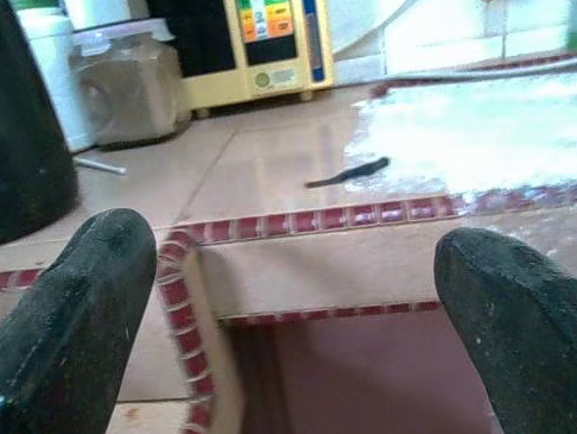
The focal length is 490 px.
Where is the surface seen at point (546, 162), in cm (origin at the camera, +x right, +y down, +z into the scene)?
(16.9, -3.6, 31.8)

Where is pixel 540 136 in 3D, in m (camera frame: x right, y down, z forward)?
(0.180, -0.058, 0.348)

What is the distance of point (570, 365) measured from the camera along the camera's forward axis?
2.49 inches

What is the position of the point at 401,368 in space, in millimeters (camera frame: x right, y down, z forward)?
(97, 131, 412)

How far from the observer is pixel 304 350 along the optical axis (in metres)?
0.411

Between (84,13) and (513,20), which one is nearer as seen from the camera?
(84,13)

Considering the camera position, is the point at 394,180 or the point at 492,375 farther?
the point at 394,180

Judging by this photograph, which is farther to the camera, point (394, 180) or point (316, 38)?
point (316, 38)

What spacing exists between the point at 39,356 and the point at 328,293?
0.302m

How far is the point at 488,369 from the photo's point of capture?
0.084m

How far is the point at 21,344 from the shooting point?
0.060m

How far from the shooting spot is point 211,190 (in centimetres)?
42.4

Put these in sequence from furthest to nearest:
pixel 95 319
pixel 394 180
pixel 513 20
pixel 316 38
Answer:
pixel 513 20 > pixel 316 38 > pixel 394 180 > pixel 95 319

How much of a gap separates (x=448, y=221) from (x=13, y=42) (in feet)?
1.204

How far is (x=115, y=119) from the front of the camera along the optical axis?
60.5 centimetres

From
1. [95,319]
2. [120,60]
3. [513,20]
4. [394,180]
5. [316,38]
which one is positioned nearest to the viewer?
[95,319]

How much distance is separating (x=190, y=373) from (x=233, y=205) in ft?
0.440

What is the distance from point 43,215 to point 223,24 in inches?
15.14

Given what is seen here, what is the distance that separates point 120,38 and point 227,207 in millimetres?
323

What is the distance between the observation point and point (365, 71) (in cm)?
82.6

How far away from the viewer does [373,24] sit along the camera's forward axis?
798 mm

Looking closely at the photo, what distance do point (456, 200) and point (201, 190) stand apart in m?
0.220

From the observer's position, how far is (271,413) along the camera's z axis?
1.512 feet
